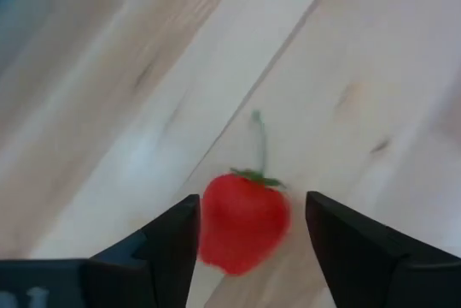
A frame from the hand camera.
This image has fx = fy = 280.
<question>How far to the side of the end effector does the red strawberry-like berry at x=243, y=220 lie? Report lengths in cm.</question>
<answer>left: 0.2</answer>
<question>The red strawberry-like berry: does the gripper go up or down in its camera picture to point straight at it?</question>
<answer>down</answer>
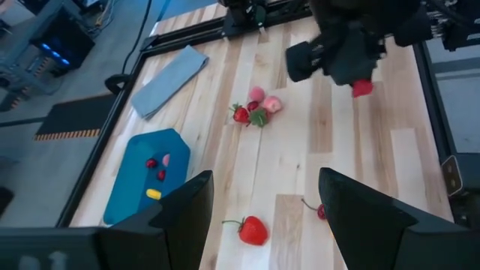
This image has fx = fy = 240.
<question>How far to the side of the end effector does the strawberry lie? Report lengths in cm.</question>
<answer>right: 14.9</answer>
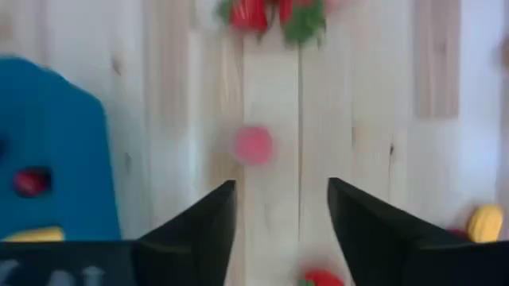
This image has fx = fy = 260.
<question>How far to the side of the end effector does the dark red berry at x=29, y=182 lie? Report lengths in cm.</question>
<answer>left: 18.2</answer>
